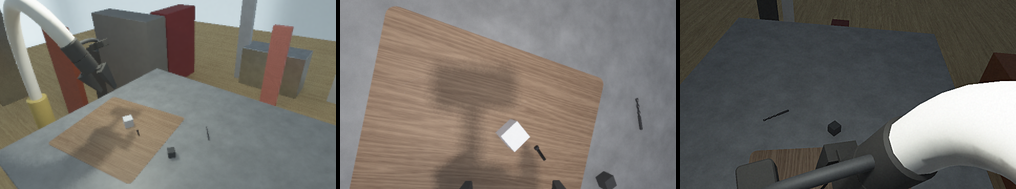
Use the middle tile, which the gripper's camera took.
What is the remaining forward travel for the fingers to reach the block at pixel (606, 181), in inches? 7.0
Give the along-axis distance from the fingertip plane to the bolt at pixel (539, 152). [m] 0.168
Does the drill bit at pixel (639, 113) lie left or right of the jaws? right
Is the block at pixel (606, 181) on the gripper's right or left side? right
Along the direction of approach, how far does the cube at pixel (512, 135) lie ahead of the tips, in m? 0.136
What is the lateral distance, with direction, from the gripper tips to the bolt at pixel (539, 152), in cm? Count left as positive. -5.0
